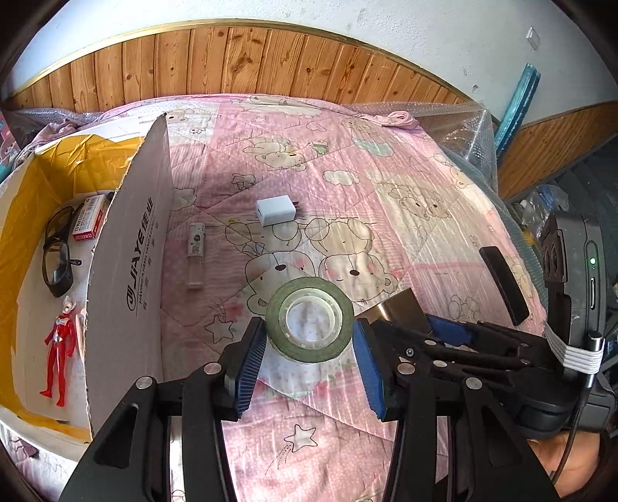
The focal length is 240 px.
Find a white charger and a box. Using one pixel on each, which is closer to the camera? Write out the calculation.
White charger: pixel (275, 209), depth ≈ 28.2 cm
Box: pixel (116, 281), depth ≈ 11.0 cm
Comparison: 11.0 < 28.2
Answer: box
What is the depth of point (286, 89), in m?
0.506
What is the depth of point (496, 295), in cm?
33.2
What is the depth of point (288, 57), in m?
0.425
